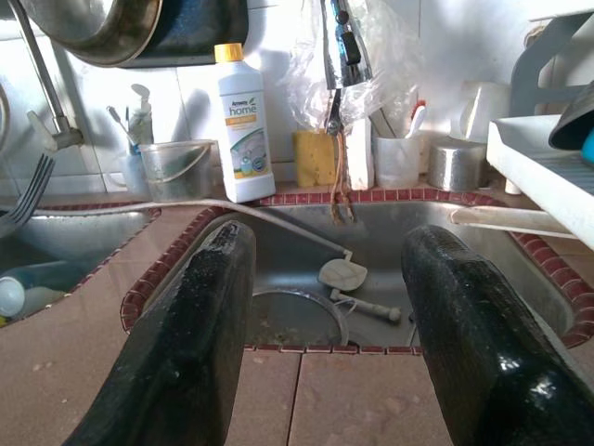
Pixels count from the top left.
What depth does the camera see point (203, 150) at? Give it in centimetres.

I'd estimate 56.8 centimetres.

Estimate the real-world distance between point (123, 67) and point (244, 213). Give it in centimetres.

approx 31.4 centimetres

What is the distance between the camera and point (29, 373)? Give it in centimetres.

Roughly 28.6 centimetres.

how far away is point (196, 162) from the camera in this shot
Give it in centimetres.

56.4 centimetres or so.

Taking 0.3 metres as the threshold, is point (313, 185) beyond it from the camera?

Yes

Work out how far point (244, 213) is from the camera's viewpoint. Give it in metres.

Depth: 0.586 metres.

